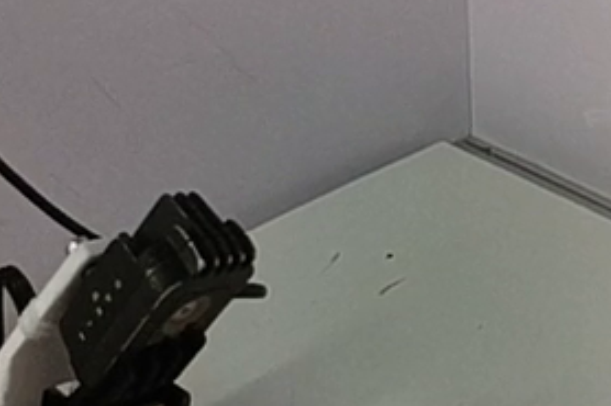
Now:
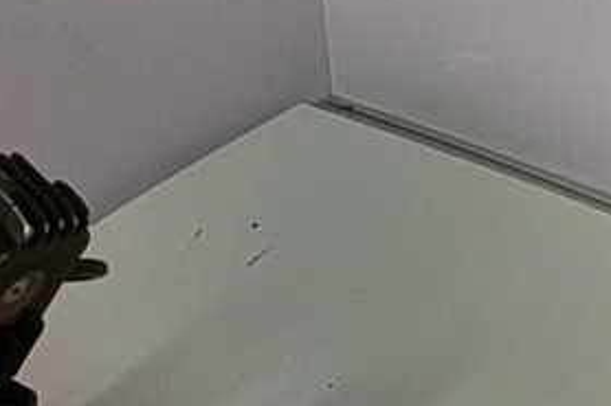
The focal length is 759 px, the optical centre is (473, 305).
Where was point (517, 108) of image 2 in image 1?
out of view
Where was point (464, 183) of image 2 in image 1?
[590, 234]
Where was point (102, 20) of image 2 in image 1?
[259, 48]
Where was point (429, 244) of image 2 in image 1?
[552, 291]
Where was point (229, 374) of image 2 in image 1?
[353, 393]
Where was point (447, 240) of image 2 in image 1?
[569, 288]
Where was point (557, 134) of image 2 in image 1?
out of view
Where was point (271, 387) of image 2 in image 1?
out of view
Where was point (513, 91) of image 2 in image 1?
out of view
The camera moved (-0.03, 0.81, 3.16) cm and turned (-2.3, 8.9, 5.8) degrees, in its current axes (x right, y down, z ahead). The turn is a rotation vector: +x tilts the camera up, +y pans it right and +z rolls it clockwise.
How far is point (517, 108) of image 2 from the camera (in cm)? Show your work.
Same point in image 1: out of view, so can't triangulate
Depth: about 60.9 cm
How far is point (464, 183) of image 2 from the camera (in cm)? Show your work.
Same point in image 1: (590, 234)
Lens distortion: small
Corrected for the turn = (590, 234) rotated by (2.3, -8.9, -5.8) degrees = (462, 199)
Shift in y = 199 - 183 = 16 px
Pixels from centre = 199 - 305 = -106 px
Depth = (focal length * move down - pixels from centre * move ahead) / shift = (759 * 0.81 - (-106) * 3.16) / 16 = (614.79 - (-334.96)) / 16 = 949.75 / 16 = 59.4 cm
